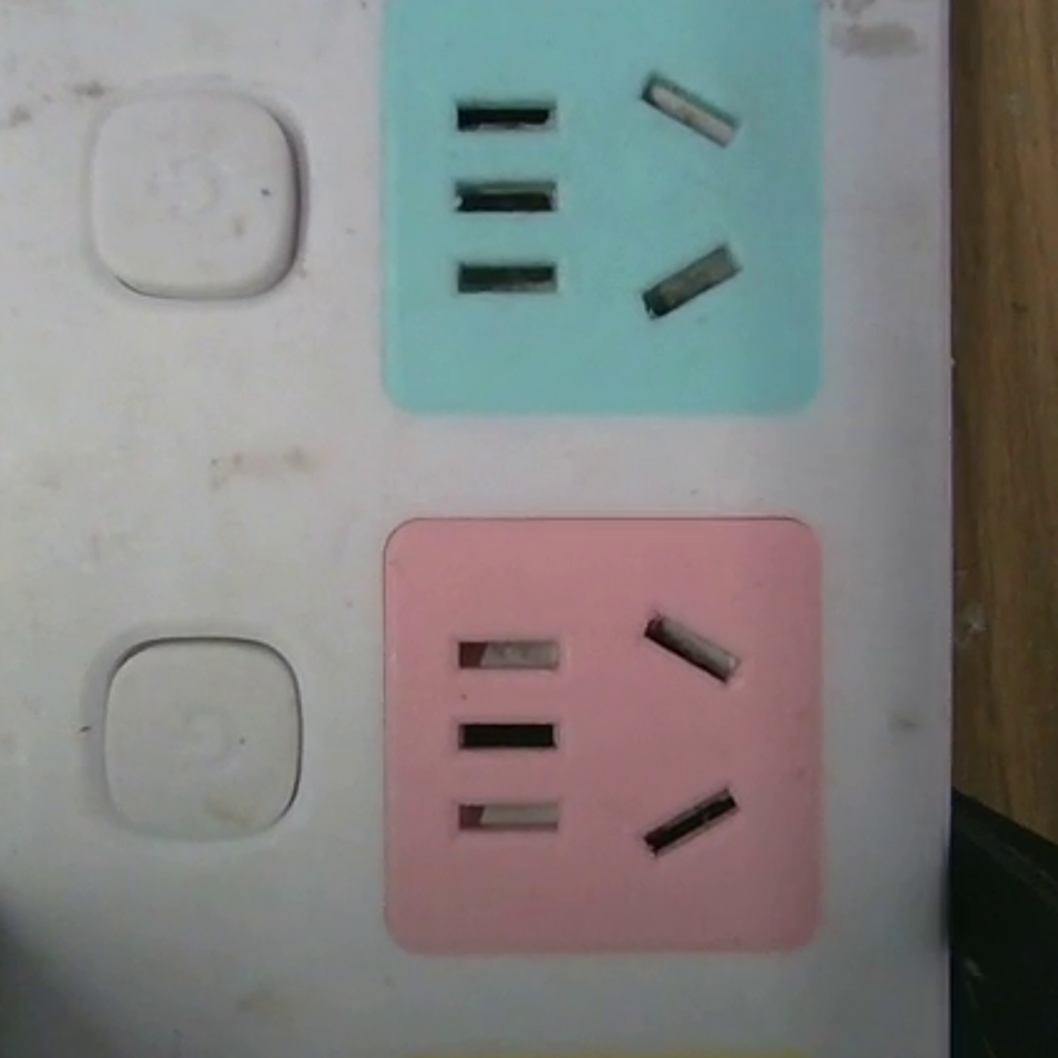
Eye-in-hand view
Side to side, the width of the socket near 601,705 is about 3.3 centimetres.
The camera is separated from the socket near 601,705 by 7.4 centimetres.
